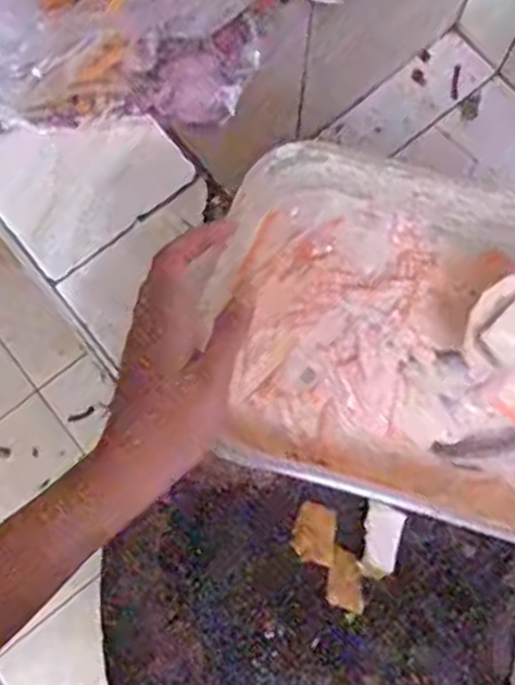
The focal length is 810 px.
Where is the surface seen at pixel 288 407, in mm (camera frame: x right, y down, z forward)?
(17, 35, 437)

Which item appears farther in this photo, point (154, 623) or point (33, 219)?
point (33, 219)

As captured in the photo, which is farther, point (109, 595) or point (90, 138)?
point (90, 138)

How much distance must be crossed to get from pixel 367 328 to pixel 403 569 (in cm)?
13.3

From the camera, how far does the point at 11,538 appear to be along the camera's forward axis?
0.367 m

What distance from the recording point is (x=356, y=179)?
17.94 inches

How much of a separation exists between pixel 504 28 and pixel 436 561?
24.97 inches

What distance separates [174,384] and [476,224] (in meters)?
0.205

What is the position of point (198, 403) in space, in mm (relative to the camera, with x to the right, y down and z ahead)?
(-28, 28, 381)

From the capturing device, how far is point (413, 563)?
1.465 feet

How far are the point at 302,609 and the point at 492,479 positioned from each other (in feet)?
0.418

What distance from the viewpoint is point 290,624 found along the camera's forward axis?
444 millimetres

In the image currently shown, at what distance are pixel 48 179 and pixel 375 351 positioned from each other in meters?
0.271

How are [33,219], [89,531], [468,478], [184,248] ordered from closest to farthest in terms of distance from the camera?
[89,531], [184,248], [468,478], [33,219]

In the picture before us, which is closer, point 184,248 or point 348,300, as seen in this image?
point 184,248

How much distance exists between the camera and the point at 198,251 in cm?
41.6

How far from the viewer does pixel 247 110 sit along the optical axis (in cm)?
70.2

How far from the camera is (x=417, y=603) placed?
0.443 m

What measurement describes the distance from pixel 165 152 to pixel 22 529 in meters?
0.292

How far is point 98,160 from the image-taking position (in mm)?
566

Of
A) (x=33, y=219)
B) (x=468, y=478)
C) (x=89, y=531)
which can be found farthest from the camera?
(x=33, y=219)

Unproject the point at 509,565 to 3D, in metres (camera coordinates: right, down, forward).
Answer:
(0.136, 0.120, 0.445)

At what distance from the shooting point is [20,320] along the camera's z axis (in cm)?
132.3
